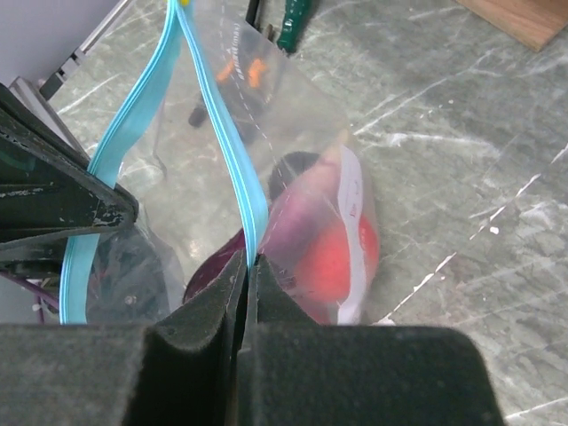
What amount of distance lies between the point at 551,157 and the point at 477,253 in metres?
0.105

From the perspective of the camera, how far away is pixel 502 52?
370 millimetres

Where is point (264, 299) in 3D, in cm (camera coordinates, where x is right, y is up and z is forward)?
(-0.5, -2.1, 9.5)

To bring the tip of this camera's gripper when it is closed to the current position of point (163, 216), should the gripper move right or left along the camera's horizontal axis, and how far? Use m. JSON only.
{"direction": "left", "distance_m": 0.125}

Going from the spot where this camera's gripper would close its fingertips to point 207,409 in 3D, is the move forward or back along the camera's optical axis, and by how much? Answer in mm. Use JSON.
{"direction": "back", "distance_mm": 91}

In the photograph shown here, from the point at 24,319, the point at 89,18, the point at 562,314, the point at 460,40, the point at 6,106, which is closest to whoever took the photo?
the point at 6,106

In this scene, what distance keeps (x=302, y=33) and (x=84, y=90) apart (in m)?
0.300

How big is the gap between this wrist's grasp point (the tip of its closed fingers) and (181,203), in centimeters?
30.4

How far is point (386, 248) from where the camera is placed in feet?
1.202

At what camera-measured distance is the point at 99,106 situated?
19.33 inches

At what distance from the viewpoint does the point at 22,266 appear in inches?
12.49

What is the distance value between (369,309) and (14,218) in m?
0.294

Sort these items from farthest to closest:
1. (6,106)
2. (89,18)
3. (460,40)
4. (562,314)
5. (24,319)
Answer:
(89,18) > (24,319) > (460,40) > (562,314) > (6,106)

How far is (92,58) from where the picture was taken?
0.509 metres

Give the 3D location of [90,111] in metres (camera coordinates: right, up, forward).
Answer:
(-0.255, 0.134, 0.493)

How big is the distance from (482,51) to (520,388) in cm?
30.3

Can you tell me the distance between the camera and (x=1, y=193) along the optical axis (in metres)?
0.148

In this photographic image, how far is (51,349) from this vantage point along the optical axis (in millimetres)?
31

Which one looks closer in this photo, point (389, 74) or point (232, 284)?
point (232, 284)

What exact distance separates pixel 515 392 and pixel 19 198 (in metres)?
0.374

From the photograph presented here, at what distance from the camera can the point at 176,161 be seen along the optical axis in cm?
44.4

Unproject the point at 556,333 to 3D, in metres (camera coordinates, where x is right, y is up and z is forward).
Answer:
(0.220, -0.097, 0.320)

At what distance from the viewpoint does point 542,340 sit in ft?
1.056

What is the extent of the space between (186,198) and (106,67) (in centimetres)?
22.8

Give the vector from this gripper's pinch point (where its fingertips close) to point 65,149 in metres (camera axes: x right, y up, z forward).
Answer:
(-0.081, 0.045, 0.012)

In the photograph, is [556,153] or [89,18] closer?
[556,153]

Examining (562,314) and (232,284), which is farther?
(562,314)
